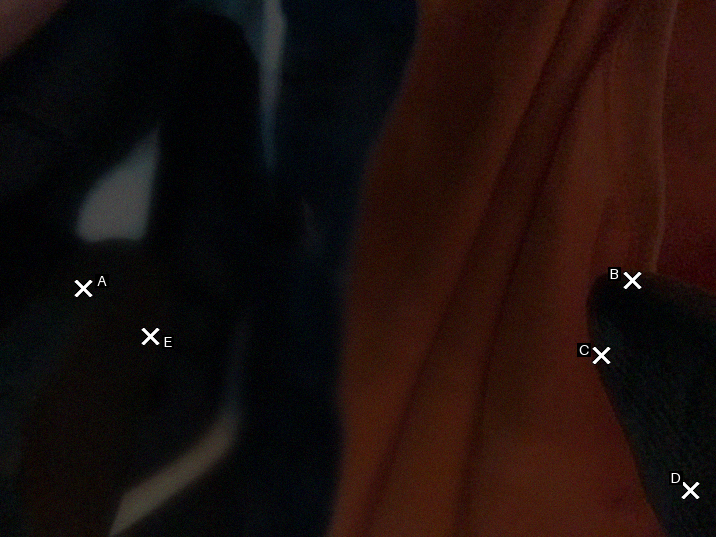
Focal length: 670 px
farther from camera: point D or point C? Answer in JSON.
{"estimate": "point C"}
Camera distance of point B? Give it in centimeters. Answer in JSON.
{"estimate_cm": 9.1}
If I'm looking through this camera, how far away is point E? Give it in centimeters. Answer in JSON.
{"estimate_cm": 8.2}
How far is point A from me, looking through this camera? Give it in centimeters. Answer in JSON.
{"estimate_cm": 7.6}
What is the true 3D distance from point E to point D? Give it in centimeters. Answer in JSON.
{"estimate_cm": 6.6}
